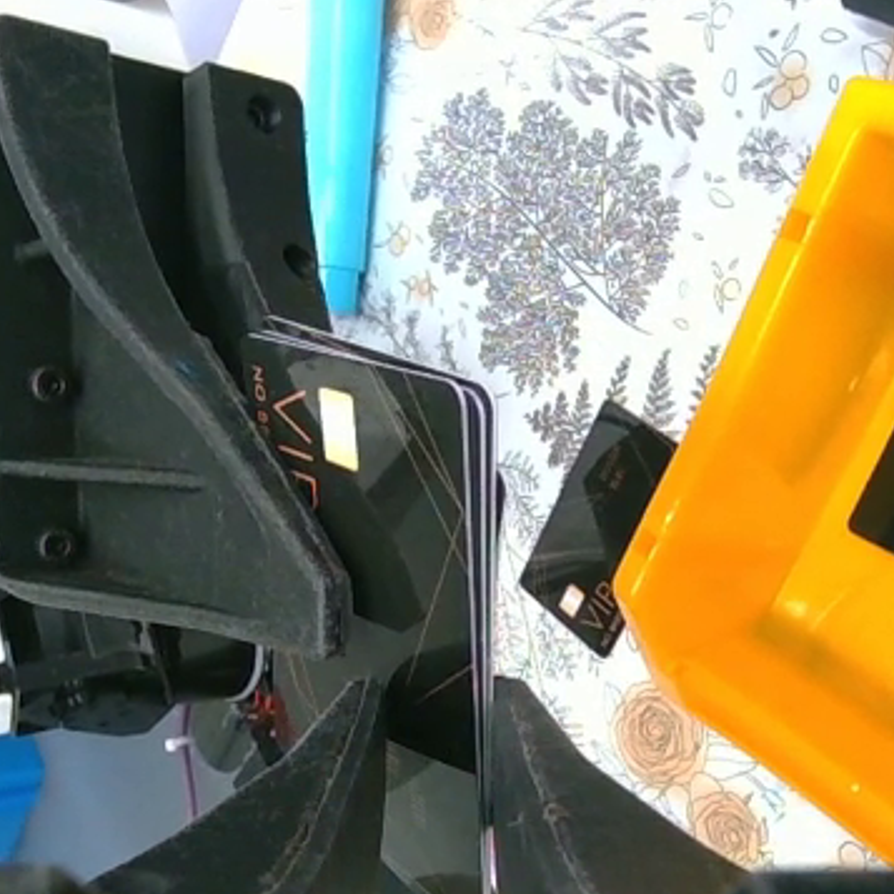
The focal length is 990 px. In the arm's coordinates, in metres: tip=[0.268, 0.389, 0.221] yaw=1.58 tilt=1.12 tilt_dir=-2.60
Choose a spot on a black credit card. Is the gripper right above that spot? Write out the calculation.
Black credit card: at (582, 547)
Where the gripper would land: (437, 701)
Gap right in the picture ≈ -0.133 m, ignoring height (the point only appears right of the landing spot because of the viewpoint)
Gap up in the picture ≈ 0.035 m
Picture right, in the arm's axes = (cos(yaw), sin(yaw)) = (cos(1.58), sin(1.58)) = (-0.009, 1.000)
Picture up, in the arm's axes = (-sin(yaw), cos(yaw)) = (-1.000, -0.009)
Move = gap right × picture right + gap up × picture up = -0.133 × (-0.009, 1.000) + 0.035 × (-1.000, -0.009) = (-0.034, -0.133) m
Goal = tip + move = (0.268, 0.389) + (-0.034, -0.133) = (0.234, 0.256) m
Length of the move = √((-0.034)² + (-0.133)²) = 0.137 m
Lined up (within 0.02 m)? 0.137 ≥ 0.02, so no
